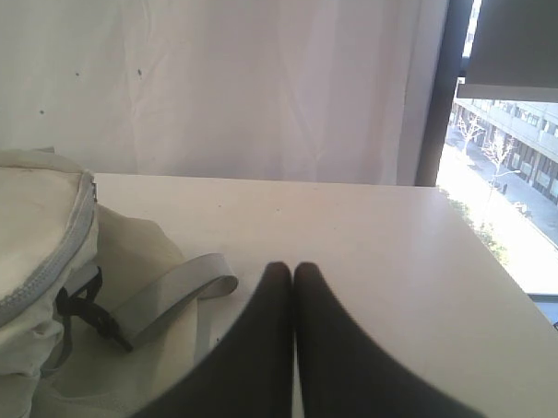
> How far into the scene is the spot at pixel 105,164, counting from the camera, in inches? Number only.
30.7
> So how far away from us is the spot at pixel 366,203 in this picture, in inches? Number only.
28.4
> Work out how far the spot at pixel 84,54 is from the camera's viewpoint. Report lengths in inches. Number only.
27.1
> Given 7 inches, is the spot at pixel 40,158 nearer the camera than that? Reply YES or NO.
NO.
